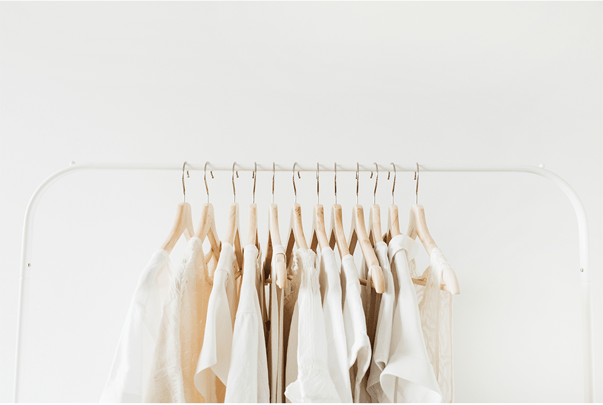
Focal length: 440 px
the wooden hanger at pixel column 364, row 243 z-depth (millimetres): 738
